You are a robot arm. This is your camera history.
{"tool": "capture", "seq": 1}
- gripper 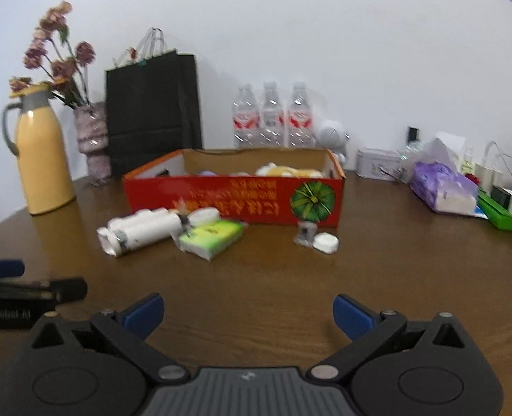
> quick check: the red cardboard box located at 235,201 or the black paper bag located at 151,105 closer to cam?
The red cardboard box
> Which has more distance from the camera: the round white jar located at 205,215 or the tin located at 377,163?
The tin
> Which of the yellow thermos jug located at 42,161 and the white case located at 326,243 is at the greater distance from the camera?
The yellow thermos jug
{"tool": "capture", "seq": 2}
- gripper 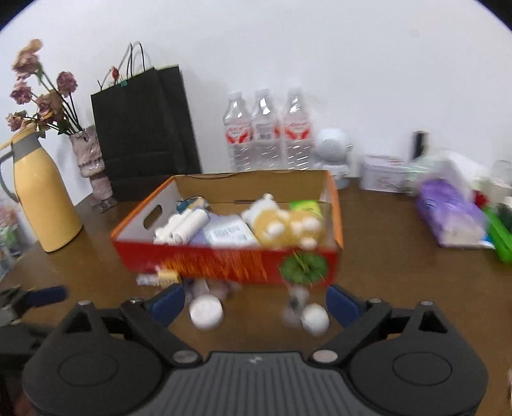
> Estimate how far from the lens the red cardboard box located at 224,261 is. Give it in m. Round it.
0.29 meters
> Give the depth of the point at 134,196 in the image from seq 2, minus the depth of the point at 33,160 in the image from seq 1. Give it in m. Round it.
0.17 meters
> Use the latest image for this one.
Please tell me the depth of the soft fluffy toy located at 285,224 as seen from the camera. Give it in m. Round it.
0.33 meters
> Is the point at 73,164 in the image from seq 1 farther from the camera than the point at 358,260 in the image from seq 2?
Yes
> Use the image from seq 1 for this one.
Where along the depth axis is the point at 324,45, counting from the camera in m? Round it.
0.56 meters
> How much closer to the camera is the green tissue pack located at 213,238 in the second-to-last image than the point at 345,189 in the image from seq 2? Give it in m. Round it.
0.21 meters
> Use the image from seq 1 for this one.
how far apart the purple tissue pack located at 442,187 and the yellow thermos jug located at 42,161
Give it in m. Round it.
0.82 meters
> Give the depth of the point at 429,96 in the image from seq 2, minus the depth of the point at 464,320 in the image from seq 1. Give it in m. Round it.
0.21 meters
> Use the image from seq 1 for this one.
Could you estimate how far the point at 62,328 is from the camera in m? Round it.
0.06 meters
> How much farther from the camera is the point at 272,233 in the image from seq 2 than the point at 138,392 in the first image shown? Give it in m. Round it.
0.28 meters
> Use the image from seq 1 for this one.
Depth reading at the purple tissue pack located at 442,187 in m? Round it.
0.38 meters
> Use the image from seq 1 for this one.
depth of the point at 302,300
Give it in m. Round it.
0.22 meters
